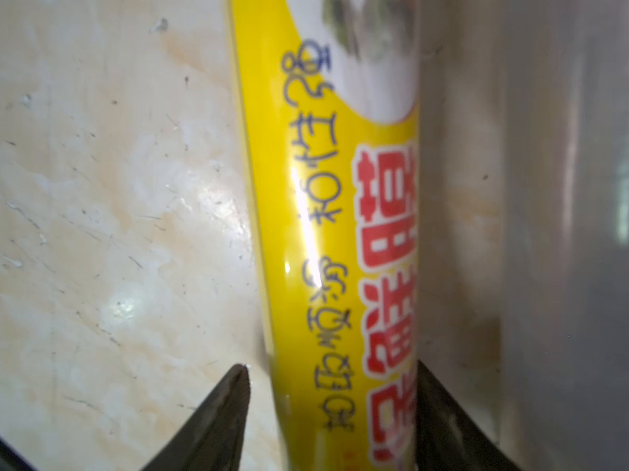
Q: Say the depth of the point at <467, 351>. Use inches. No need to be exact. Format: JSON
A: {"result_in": 4}
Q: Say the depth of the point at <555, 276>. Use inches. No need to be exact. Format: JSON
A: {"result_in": 3}
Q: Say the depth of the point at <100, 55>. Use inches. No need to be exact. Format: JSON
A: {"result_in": 3}
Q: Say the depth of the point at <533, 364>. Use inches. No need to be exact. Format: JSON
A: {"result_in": 3}
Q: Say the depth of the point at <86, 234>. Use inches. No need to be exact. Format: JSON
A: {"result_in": 4}
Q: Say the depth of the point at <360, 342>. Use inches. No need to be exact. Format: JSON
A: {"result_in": 2}
